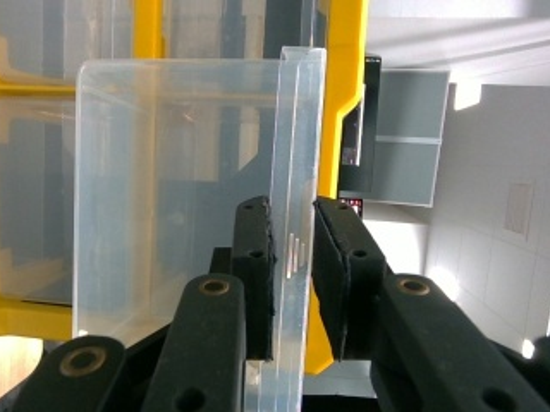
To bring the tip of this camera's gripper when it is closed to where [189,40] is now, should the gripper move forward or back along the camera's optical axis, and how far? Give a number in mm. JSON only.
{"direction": "forward", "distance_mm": 73}

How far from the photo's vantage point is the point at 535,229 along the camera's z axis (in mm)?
2154

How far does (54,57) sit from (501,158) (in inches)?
102.42

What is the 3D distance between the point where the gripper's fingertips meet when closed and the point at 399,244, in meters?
3.280

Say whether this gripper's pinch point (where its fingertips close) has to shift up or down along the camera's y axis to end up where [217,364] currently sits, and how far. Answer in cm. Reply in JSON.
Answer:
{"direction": "down", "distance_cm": 1.7}

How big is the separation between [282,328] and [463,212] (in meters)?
2.943

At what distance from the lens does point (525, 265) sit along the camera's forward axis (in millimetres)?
2261

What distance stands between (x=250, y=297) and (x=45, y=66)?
0.186 m

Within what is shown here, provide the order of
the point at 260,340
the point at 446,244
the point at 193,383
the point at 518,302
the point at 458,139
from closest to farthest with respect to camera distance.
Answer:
the point at 193,383
the point at 260,340
the point at 518,302
the point at 458,139
the point at 446,244

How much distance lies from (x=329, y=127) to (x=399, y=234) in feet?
10.468

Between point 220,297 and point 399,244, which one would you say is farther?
point 399,244

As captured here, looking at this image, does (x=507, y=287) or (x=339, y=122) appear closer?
(x=339, y=122)

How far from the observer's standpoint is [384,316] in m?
0.070

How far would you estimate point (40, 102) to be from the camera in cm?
19.3

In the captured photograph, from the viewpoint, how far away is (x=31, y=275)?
0.201m

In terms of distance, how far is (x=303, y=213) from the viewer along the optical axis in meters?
0.089

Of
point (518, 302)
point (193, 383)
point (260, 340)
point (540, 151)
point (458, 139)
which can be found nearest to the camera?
point (193, 383)

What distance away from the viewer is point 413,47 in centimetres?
152.1

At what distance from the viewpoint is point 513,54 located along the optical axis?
1539mm

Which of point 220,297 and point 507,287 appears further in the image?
point 507,287

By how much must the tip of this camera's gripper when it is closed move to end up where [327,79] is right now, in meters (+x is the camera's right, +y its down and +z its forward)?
(0.020, -0.065, 0.060)

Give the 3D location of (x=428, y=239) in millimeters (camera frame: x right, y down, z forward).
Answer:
(1286, 281, 3173)

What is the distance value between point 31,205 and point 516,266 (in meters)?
2.699

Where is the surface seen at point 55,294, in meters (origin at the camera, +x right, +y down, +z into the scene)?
(-0.122, 0.049, 0.201)

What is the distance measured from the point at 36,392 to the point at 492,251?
287.7 cm

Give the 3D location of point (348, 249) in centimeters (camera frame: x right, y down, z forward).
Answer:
(1.5, 0.9, 8.0)

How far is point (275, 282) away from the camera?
90 millimetres
